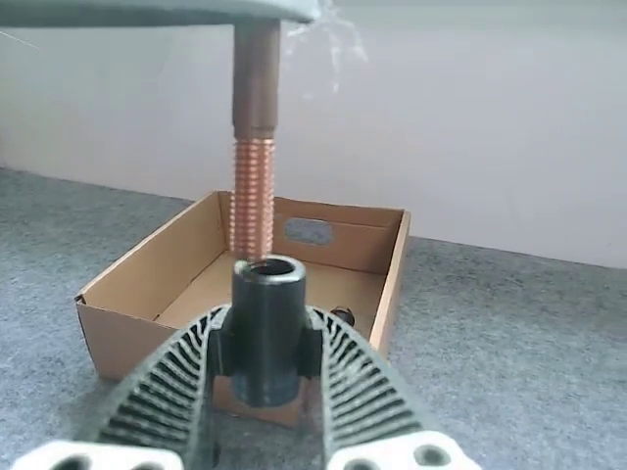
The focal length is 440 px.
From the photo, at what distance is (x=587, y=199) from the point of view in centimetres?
39.6

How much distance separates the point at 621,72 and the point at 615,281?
0.177 meters

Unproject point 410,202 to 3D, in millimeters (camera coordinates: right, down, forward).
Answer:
(107, -26, 460)

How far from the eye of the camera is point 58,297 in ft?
1.265

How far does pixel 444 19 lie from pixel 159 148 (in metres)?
0.347

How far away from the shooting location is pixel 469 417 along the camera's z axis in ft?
0.879

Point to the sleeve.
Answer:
(266, 293)

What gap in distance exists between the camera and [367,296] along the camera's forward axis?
0.377m

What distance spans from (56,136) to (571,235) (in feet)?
2.029

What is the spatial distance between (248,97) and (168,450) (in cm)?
6.9

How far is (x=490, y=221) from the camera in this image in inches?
17.26

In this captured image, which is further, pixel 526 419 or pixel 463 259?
pixel 463 259

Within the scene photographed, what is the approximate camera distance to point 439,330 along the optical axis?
34.0cm

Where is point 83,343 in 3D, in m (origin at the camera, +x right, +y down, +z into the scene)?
(-0.167, 0.087, 0.335)

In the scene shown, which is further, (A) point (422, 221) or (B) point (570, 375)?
(A) point (422, 221)

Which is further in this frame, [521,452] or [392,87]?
[392,87]

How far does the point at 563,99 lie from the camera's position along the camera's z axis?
36.9 centimetres

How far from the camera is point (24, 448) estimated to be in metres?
0.255
